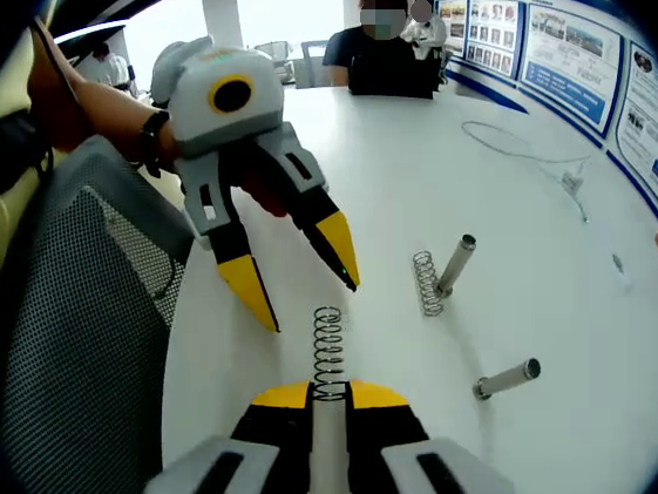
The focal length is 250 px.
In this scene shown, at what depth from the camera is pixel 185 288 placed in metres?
0.19

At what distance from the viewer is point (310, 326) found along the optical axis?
0.544 feet

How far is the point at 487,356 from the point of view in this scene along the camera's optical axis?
0.458 feet

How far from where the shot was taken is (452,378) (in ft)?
0.44

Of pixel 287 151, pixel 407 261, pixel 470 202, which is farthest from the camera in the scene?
pixel 470 202

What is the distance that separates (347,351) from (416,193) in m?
0.19

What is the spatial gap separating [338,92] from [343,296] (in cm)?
60.2

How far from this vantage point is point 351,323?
0.545ft

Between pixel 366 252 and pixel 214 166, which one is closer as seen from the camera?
pixel 214 166

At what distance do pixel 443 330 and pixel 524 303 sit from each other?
91mm

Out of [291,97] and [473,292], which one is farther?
[291,97]

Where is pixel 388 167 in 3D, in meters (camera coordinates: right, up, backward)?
(0.075, 0.102, -0.296)

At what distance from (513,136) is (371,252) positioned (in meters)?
0.53

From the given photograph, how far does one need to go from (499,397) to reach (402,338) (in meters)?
0.09

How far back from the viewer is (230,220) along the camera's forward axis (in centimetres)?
13.8

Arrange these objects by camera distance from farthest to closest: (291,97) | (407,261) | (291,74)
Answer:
(291,74) → (291,97) → (407,261)

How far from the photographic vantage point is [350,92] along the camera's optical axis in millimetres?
568

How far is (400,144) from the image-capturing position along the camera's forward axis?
34.0cm

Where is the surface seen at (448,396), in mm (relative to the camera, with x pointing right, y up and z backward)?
(79, -96, -126)

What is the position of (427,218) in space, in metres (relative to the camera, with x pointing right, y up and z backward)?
(0.098, 0.029, -0.232)

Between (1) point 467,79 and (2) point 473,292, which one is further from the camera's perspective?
(1) point 467,79

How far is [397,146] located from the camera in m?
0.34

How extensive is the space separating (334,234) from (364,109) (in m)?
0.42
